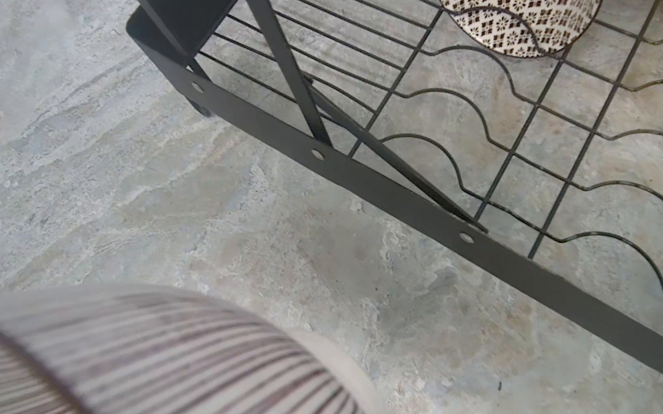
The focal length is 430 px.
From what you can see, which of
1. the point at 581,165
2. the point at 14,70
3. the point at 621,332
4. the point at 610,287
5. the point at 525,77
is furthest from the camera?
the point at 14,70

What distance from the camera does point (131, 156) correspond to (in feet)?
1.185

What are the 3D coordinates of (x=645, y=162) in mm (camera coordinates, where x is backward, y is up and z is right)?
(-246, 27, 196)

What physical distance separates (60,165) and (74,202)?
0.036m

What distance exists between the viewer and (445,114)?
0.982ft

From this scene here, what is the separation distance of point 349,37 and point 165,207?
0.181 m

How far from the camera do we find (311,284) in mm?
284

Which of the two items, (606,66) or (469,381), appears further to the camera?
(606,66)

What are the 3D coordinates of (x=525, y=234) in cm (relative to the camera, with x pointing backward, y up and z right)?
(-25.4, -1.7, 12.1)

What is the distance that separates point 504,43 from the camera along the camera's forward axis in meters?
0.293

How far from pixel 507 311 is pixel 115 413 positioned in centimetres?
23.6

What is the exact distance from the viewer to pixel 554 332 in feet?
0.760

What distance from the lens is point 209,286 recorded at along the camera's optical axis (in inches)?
11.94

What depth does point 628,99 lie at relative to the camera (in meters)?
0.264

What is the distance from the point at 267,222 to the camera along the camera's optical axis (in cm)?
30.9

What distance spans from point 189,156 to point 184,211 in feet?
0.138

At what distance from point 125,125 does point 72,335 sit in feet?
1.140

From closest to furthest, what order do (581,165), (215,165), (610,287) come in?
1. (610,287)
2. (581,165)
3. (215,165)

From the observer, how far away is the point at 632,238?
234 mm

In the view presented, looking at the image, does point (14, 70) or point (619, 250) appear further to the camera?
point (14, 70)

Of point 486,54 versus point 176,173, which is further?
point 176,173

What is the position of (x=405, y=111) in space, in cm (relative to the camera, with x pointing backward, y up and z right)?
(-30.9, 6.3, 5.4)

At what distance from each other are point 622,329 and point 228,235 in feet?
0.810
